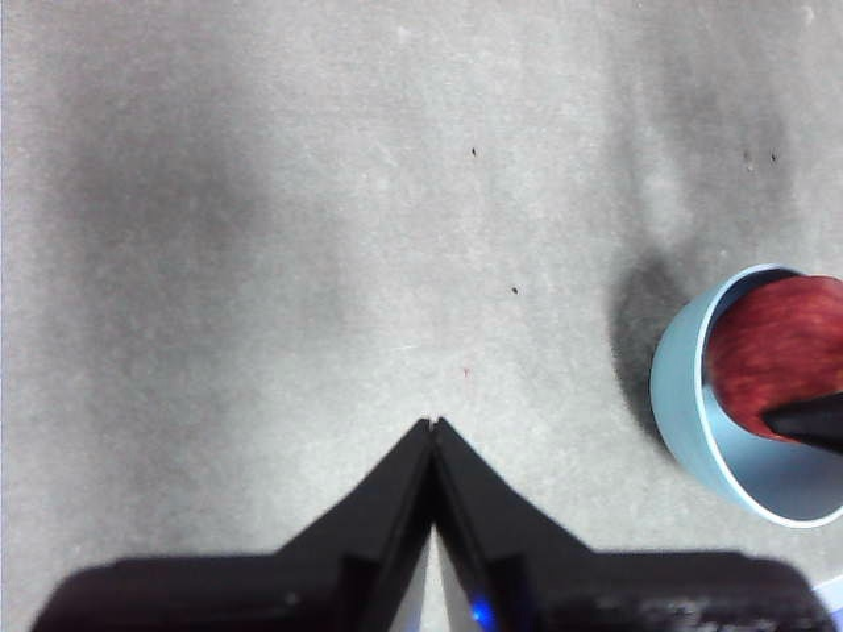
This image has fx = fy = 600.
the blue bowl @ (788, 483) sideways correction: 171 millimeters to the right
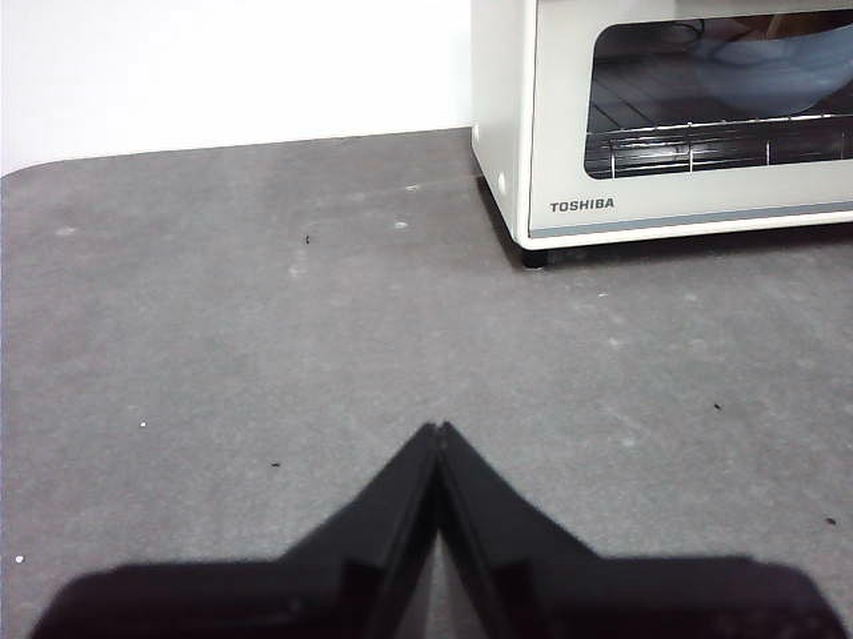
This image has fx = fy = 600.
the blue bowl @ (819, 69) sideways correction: 225 millimeters to the right
